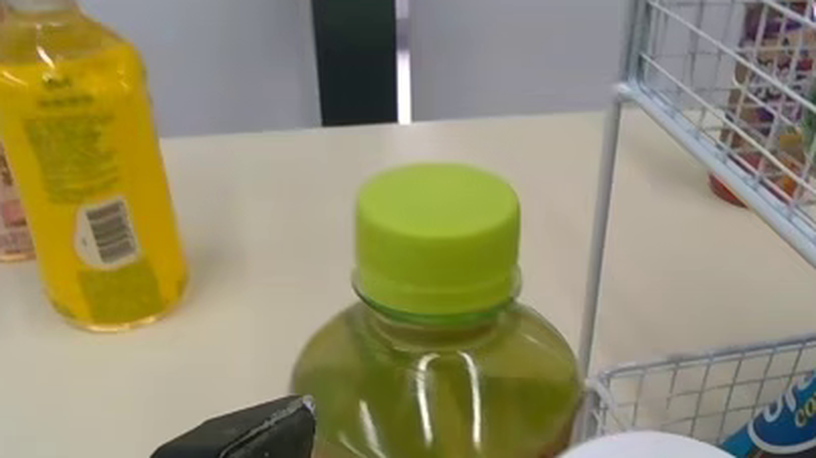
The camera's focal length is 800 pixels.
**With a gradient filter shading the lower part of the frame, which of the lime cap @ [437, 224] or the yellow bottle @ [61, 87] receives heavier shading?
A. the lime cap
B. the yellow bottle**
A. the lime cap

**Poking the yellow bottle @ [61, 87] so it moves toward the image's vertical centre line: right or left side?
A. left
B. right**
A. left

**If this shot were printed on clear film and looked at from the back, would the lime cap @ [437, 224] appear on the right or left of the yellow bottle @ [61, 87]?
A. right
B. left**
B. left

